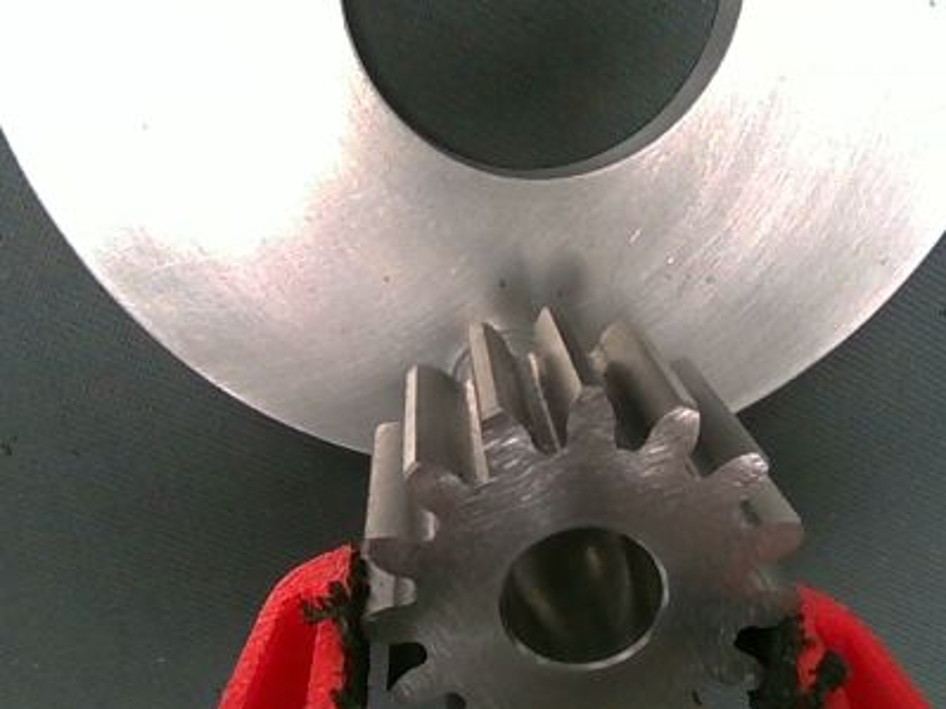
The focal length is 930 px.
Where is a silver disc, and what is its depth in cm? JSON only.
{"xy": [200, 124], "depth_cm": 11.2}
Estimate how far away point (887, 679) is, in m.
0.076
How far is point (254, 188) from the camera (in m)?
0.116
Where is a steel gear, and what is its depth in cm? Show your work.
Location: (563, 444)
Opposite edges: (368, 520), (771, 564)
Size in the image = √((771 - 368)² + (564 - 520)²) = 405 px
Physical size ≈ 3.7 cm
Distance = focal length · physical size / size in the image = 930 · 3.7 / 405 = 8.5 cm
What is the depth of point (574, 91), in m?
0.122
